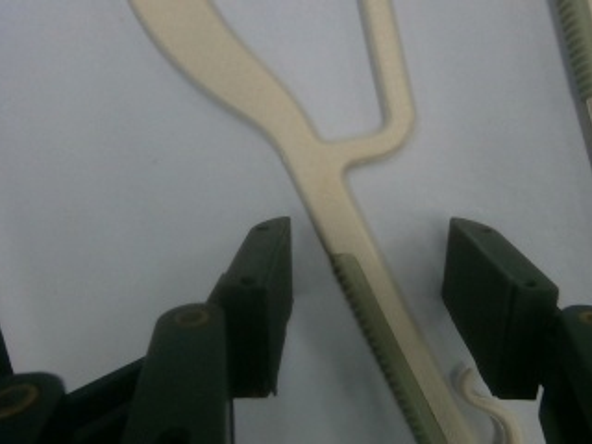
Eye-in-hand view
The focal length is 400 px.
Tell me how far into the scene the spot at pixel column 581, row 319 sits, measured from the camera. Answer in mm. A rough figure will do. 60mm
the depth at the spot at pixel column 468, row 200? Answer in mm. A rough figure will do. 107mm
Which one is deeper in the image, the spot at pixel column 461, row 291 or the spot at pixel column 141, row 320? the spot at pixel column 141, row 320
